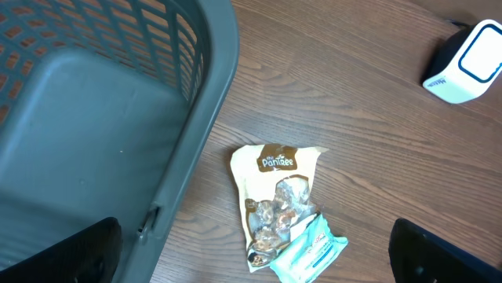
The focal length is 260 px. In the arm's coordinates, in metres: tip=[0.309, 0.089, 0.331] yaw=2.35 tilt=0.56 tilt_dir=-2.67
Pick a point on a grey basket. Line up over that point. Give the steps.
Grey basket: at (119, 66)
Where the gripper would land: (214, 177)
Offset right in the picture ≈ -0.148 m
Offset up in the picture ≈ 0.170 m
Picture right, in the arm's axes = (cos(yaw), sin(yaw)) = (cos(2.35), sin(2.35)) = (-0.703, 0.711)
Picture up, in the arm's axes = (-sin(yaw), cos(yaw)) = (-0.711, -0.703)
Move = offset right × picture right + offset up × picture up = -0.148 × (-0.703, 0.711) + 0.170 × (-0.711, -0.703) = (-0.017, -0.225) m
Goal = tip + move = (0.309, 0.089) + (-0.017, -0.225) = (0.292, -0.136) m
Length of the move = √((-0.017)² + (-0.225)²) = 0.226 m
Lined up before the move (within 0.02 m)? 0.226 ≥ 0.02, so no
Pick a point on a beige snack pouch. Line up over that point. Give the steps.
Beige snack pouch: at (272, 167)
Where the gripper would land: (214, 177)
Offset right in the picture ≈ 0.089 m
Offset up in the picture ≈ 0.018 m
Picture right, in the arm's axes = (cos(yaw), sin(yaw)) = (cos(2.35), sin(2.35)) = (-0.703, 0.711)
Picture up, in the arm's axes = (-sin(yaw), cos(yaw)) = (-0.711, -0.703)
Move = offset right × picture right + offset up × picture up = 0.089 × (-0.703, 0.711) + 0.018 × (-0.711, -0.703) = (-0.075, 0.051) m
Goal = tip + move = (0.309, 0.089) + (-0.075, 0.051) = (0.234, 0.140) m
Length of the move = √((-0.075)² + 0.051²) = 0.091 m
Lined up before the move (within 0.02 m)? 0.091 ≥ 0.02, so no
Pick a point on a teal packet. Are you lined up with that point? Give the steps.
Teal packet: at (309, 255)
Where the gripper would land: (214, 177)
Offset right in the picture ≈ 0.154 m
Offset up in the picture ≈ -0.124 m
Picture right, in the arm's axes = (cos(yaw), sin(yaw)) = (cos(2.35), sin(2.35)) = (-0.703, 0.711)
Picture up, in the arm's axes = (-sin(yaw), cos(yaw)) = (-0.711, -0.703)
Move = offset right × picture right + offset up × picture up = 0.154 × (-0.703, 0.711) + (-0.124) × (-0.711, -0.703) = (-0.020, 0.197) m
Goal = tip + move = (0.309, 0.089) + (-0.020, 0.197) = (0.289, 0.286) m
Length of the move = √((-0.020)² + 0.197²) = 0.198 m
Lined up (within 0.02 m)? 0.198 ≥ 0.02, so no
